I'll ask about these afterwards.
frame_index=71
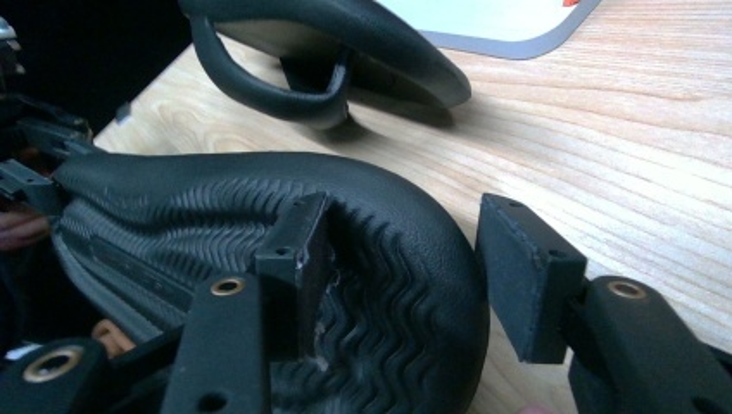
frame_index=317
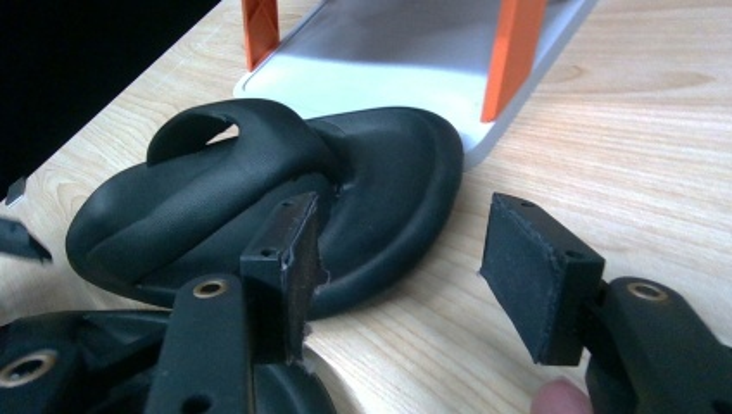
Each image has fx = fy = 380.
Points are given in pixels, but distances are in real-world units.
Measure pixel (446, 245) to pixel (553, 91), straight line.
10.3 cm

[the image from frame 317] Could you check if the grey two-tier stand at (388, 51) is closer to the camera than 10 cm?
No

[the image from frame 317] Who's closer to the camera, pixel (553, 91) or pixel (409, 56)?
Pixel (553, 91)

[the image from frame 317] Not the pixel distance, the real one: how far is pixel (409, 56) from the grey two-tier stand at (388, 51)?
2.2 cm

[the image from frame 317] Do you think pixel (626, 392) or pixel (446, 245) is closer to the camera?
Pixel (626, 392)

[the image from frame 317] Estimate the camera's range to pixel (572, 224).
15.1 cm

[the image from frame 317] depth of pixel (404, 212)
15.4 cm

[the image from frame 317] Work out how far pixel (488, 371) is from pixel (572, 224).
6.8 cm

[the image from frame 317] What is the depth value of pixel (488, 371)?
13.4 cm

